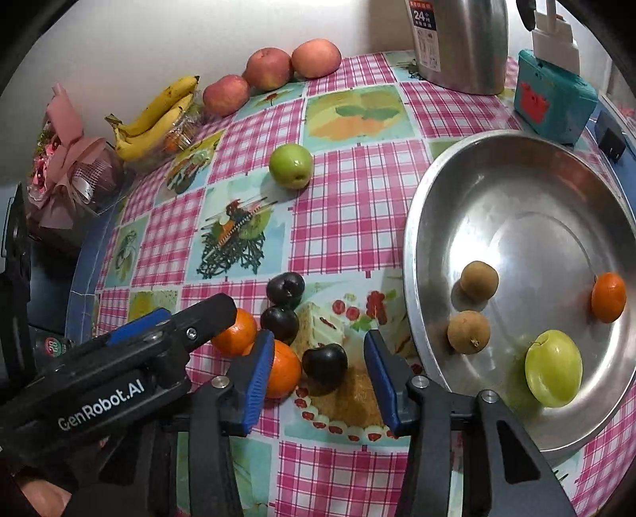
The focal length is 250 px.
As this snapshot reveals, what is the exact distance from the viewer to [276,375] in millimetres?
133

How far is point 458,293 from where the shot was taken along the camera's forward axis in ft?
0.456

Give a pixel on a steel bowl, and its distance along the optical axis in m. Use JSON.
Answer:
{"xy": [457, 167], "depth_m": 0.140}

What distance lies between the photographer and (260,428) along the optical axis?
0.504ft

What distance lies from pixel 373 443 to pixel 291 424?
0.190 ft

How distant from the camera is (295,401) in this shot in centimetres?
15.4

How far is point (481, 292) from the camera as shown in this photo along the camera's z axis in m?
0.121

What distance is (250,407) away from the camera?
7.0cm

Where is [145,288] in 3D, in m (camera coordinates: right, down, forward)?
(-0.215, 0.019, 0.250)

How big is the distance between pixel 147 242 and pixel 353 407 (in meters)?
0.325

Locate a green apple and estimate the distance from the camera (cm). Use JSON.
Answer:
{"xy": [291, 165], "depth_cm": 18.3}

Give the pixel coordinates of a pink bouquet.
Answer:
(68, 159)

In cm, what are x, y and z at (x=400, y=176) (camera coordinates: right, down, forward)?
(6.9, -8.0, 18.1)

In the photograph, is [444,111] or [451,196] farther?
[444,111]

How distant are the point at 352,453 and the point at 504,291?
0.486 ft

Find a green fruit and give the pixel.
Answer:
[553,368]

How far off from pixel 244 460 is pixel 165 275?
21.1 cm

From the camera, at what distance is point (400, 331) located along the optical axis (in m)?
0.147

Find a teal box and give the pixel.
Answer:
[555, 98]

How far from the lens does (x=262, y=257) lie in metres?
0.201

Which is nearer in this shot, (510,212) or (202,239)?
(510,212)

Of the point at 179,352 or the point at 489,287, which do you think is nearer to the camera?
the point at 179,352

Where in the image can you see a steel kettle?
(461,40)
